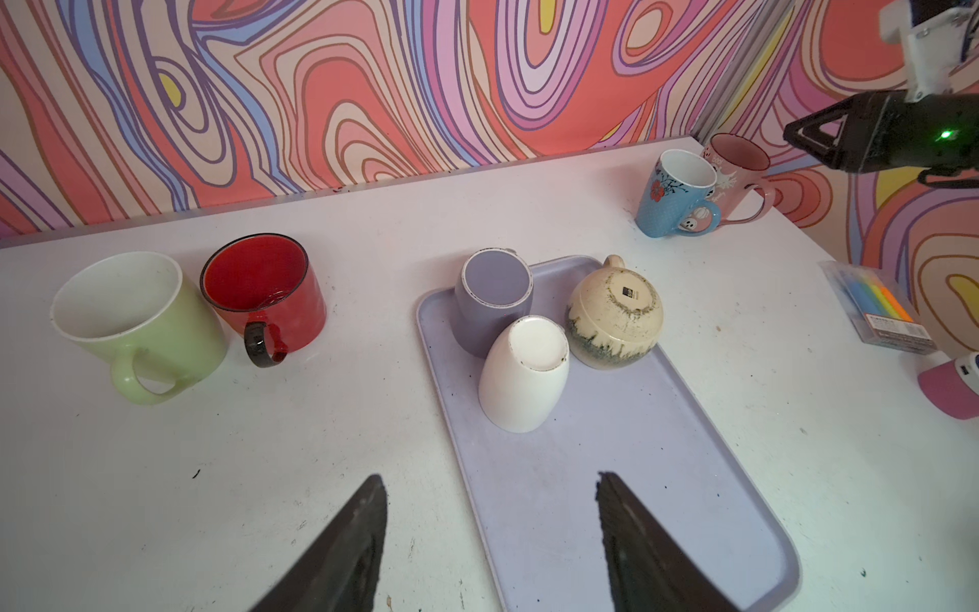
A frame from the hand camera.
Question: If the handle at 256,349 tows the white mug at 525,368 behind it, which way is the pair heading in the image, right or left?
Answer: left

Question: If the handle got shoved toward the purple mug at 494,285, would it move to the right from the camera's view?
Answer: yes

